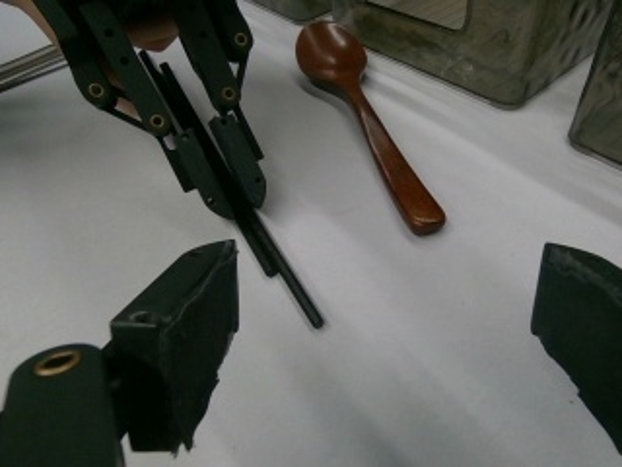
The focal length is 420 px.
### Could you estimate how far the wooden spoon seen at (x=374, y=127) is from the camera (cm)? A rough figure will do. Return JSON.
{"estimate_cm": 21}

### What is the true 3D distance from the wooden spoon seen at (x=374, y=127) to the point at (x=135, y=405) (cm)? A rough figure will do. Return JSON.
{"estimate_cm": 17}

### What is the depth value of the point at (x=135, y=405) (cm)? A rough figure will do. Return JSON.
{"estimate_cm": 7}

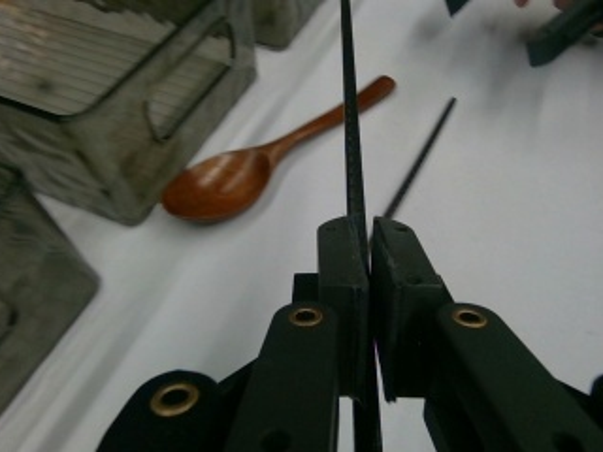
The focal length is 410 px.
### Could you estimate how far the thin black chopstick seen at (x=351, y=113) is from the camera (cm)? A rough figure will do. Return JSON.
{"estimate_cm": 16}

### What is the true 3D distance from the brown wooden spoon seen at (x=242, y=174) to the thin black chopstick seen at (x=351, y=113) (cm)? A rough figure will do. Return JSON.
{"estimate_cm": 9}

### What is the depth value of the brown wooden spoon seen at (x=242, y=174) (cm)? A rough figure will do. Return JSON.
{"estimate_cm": 23}

